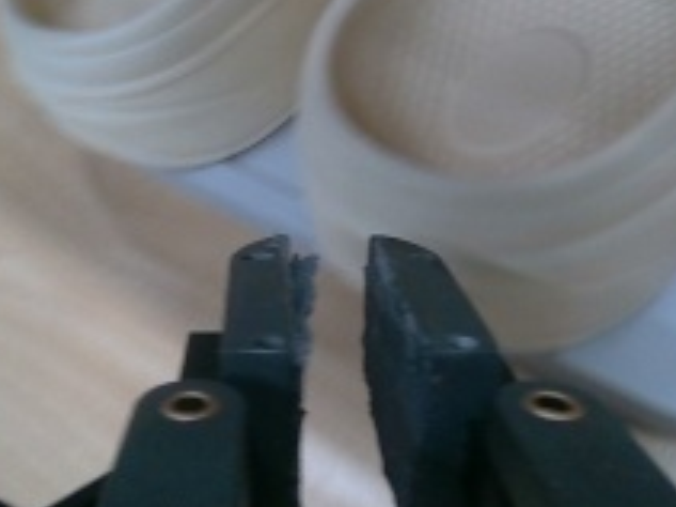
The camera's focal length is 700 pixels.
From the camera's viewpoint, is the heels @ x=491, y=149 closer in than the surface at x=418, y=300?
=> no
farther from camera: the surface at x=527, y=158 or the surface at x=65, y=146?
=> the surface at x=65, y=146
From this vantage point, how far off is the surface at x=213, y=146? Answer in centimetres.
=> roughly 19.2cm
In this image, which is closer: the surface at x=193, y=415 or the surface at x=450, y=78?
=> the surface at x=193, y=415
